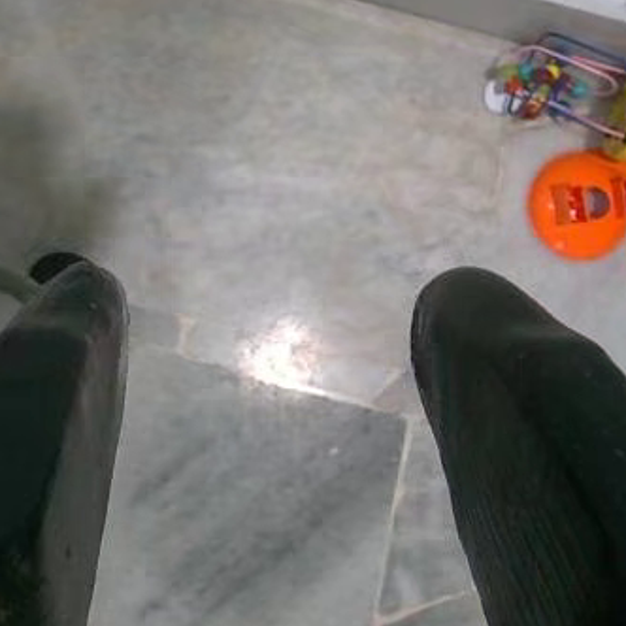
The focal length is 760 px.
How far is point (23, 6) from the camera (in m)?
0.644
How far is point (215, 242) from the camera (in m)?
0.650
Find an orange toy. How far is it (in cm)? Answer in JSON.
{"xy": [585, 197], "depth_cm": 64.1}
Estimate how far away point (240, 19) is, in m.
0.647
